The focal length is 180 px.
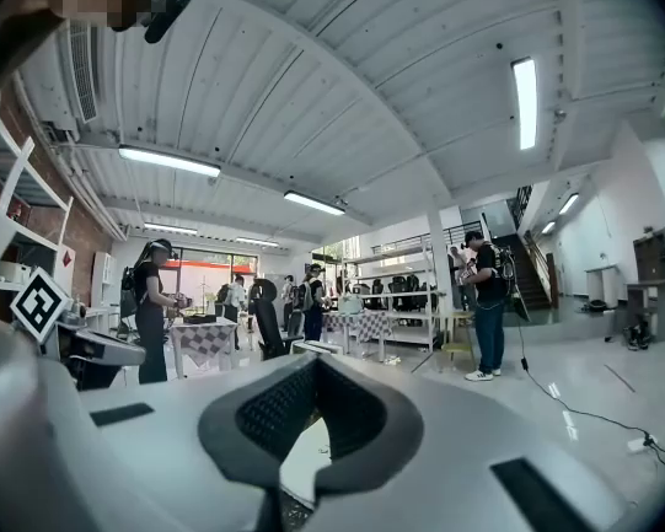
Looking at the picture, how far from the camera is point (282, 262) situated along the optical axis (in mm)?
5151

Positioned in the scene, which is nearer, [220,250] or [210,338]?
[210,338]

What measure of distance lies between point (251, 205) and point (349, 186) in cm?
197.1

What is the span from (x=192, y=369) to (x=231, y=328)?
1.22m

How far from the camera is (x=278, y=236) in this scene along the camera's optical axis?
4606 millimetres

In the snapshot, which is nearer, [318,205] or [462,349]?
[462,349]

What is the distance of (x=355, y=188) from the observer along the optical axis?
9.777ft

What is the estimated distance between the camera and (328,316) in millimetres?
2740

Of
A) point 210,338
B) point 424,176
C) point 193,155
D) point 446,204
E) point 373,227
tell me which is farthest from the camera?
point 373,227

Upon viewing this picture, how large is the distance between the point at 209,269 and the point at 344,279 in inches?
148.64

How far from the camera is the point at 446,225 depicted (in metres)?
7.04

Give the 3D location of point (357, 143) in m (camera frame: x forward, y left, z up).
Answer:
(2.068, -0.327, 1.542)

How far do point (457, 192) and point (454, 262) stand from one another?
136.4cm

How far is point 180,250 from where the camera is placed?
4176 mm

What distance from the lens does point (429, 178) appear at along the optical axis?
108.59 inches

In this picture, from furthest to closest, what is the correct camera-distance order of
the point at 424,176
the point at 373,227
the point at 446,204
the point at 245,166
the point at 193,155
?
the point at 373,227, the point at 446,204, the point at 424,176, the point at 245,166, the point at 193,155

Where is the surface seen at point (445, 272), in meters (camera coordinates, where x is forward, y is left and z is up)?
(3.152, -2.087, -0.118)

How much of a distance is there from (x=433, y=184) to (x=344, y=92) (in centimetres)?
227.6

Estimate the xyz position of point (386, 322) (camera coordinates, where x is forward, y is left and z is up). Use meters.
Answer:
(2.703, -0.823, -0.855)

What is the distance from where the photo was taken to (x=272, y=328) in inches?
47.03

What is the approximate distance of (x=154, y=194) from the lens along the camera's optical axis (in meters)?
2.44

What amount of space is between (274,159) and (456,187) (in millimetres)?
3190

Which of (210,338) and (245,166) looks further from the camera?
(245,166)
